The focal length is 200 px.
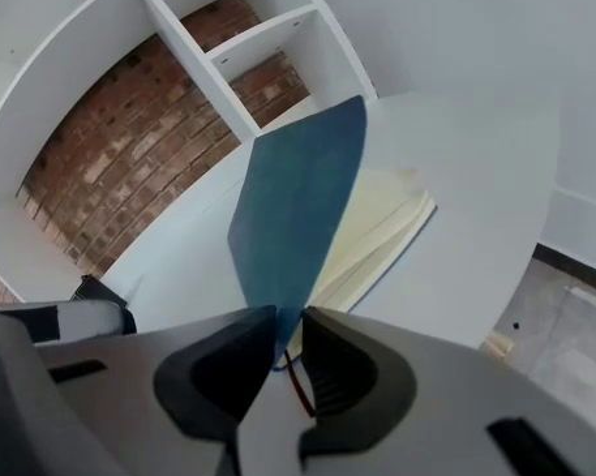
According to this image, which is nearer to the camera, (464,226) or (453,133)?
(464,226)

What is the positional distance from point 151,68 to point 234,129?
0.349 m

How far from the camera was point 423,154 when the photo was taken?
17.7 centimetres

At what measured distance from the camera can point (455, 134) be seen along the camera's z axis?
165mm

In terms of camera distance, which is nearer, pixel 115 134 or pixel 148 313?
pixel 148 313

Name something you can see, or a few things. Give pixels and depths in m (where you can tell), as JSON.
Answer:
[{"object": "cream pages", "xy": [384, 223], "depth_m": 0.152}, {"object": "blue cover", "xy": [300, 202]}]

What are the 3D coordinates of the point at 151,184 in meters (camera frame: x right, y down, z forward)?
(-0.462, -0.157, 0.516)

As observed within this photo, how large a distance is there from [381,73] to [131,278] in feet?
3.844

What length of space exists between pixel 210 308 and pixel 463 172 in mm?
277

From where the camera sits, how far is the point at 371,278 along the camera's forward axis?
0.128 metres

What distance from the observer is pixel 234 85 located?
1.594 feet

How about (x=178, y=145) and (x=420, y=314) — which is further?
(x=178, y=145)

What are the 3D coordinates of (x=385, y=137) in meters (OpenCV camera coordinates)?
(0.124, -0.137, 0.241)

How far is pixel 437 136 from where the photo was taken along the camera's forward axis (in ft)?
0.594

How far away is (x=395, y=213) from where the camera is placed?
0.152m

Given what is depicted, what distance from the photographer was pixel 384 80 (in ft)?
1.971

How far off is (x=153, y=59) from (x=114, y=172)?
14.67 inches

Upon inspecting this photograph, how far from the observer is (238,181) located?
0.548m
